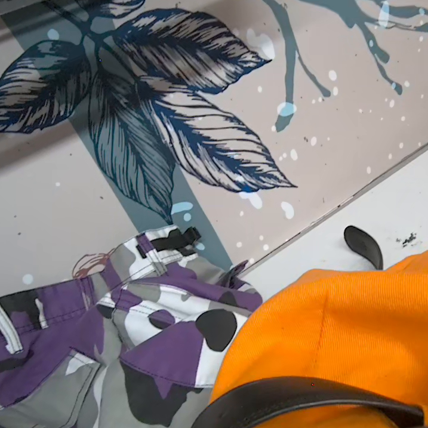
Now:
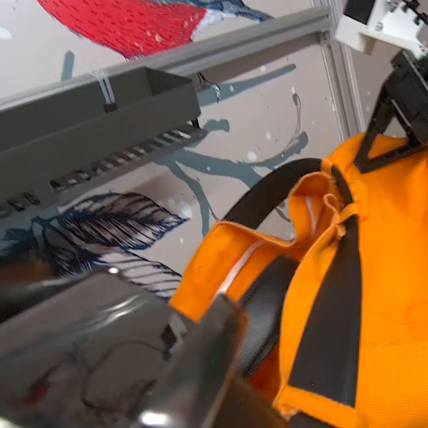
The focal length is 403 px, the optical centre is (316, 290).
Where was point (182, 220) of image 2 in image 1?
[262, 61]
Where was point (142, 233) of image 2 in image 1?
[214, 71]
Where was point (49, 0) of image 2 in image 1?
out of view
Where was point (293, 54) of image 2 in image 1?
out of view
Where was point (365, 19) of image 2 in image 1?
out of view
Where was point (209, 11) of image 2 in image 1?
out of view
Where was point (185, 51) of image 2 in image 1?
out of view
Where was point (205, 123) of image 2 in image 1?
out of view
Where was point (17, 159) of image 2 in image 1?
out of view
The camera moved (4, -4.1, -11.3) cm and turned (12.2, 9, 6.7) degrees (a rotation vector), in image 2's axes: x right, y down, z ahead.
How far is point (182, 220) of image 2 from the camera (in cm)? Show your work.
In image 1: (262, 61)
Lens distortion: small, but non-square pixels can throw off triangulation
Depth by eye ~ 66.4 cm
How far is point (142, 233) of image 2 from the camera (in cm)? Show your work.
In image 1: (214, 71)
Lens distortion: small, but non-square pixels can throw off triangulation
Depth by eye ~ 62.3 cm
